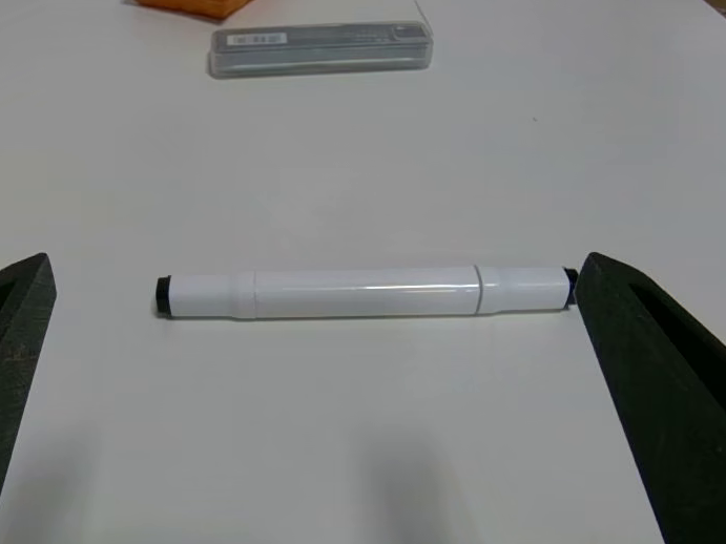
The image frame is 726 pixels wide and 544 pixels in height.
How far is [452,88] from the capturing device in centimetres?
43.1

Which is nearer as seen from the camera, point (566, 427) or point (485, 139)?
point (566, 427)

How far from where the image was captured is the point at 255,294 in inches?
10.60

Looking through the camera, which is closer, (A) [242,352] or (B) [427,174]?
(A) [242,352]

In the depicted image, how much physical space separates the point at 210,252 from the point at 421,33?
229 millimetres

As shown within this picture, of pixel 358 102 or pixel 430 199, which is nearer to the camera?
pixel 430 199

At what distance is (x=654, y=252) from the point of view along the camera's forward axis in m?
0.325

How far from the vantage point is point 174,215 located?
324 mm

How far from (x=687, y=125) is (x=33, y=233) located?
353 mm

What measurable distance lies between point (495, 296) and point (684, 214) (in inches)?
4.85

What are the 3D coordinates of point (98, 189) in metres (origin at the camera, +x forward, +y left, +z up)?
(0.337, 0.136, 0.043)

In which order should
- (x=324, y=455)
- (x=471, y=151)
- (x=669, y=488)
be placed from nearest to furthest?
(x=669, y=488), (x=324, y=455), (x=471, y=151)

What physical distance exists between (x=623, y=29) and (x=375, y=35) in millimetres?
178

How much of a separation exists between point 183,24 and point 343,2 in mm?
122

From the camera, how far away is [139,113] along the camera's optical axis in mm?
395

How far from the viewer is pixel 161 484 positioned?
21.7 cm

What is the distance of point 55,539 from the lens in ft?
0.652

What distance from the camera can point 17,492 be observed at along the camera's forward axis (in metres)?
0.208

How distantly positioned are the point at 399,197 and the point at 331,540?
7.20 inches

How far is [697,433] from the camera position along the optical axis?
10.4 centimetres

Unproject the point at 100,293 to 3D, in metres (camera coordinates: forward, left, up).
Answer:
(0.281, 0.113, -0.009)

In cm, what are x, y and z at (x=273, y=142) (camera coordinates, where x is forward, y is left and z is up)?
(37.7, 5.0, 7.1)

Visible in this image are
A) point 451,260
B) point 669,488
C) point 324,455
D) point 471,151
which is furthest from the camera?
point 471,151
